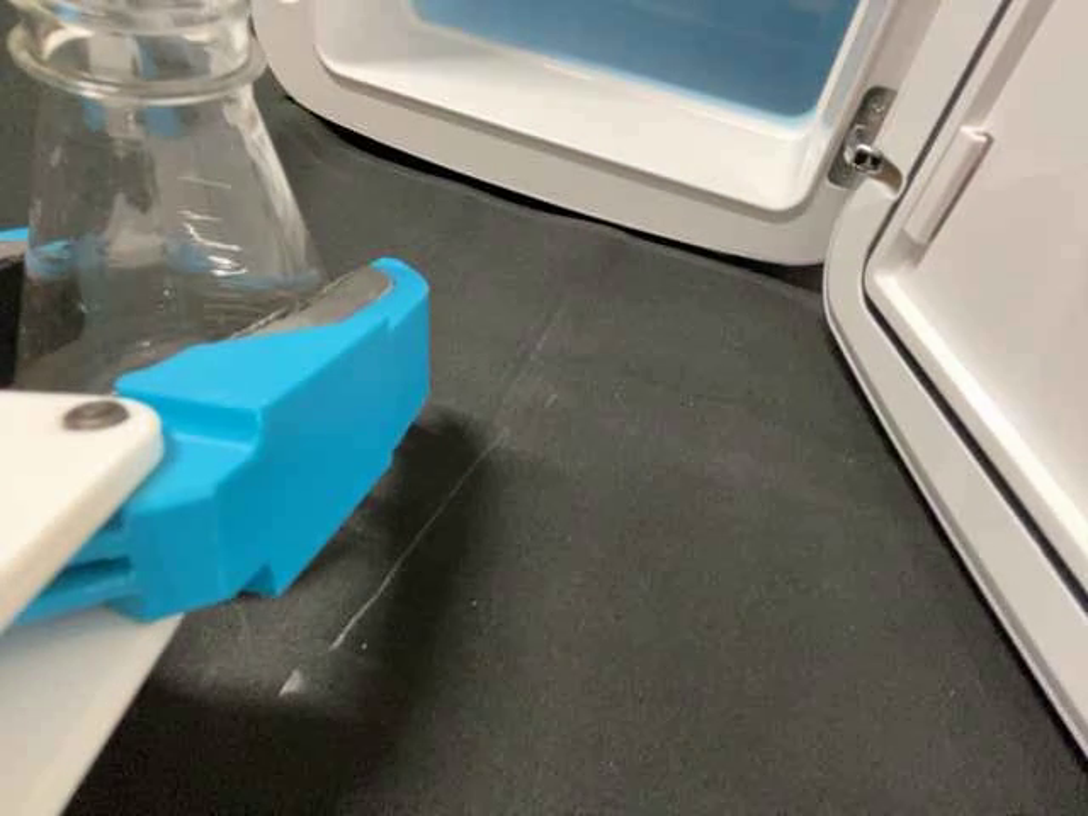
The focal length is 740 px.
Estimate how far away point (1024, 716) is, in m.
0.18
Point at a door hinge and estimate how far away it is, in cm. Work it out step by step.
Position in the image: (859, 160)
Endpoints: (865, 178), (868, 91)
Apparent size = sqrt((868 - 865)^2 + (178 - 91)^2) = 87 px
Actual size ≈ 3.0 cm
Depth = focal length * actual size / apparent size = 740 * 3.0 / 87 = 25.5 cm
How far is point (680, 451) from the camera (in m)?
0.23
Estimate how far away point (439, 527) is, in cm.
19.4
